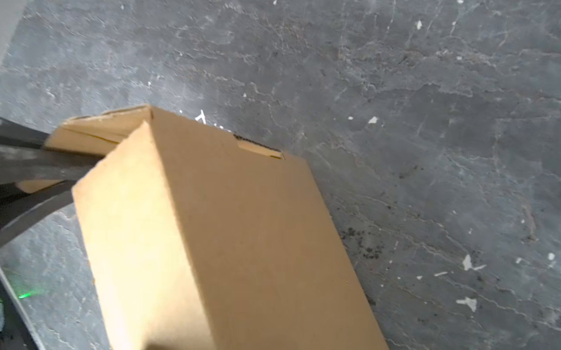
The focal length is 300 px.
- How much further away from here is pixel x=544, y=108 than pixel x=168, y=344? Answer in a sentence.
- The extra depth of pixel x=544, y=108 over pixel x=168, y=344 is 12.7 cm.
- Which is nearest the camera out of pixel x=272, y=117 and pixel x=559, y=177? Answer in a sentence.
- Between pixel x=272, y=117 and pixel x=559, y=177, the one closer to the camera is pixel x=559, y=177.
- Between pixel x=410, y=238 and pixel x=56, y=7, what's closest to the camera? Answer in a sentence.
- In this photo, of pixel x=410, y=238 and pixel x=56, y=7, the one closer to the camera is pixel x=410, y=238.
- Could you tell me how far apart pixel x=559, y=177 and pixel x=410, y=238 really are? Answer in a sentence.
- The distance separating pixel x=559, y=177 and pixel x=410, y=238 is roughly 8.9 cm.
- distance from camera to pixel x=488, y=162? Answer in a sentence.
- Seen from the camera, pixel x=488, y=162 lies at a depth of 21.4 cm.
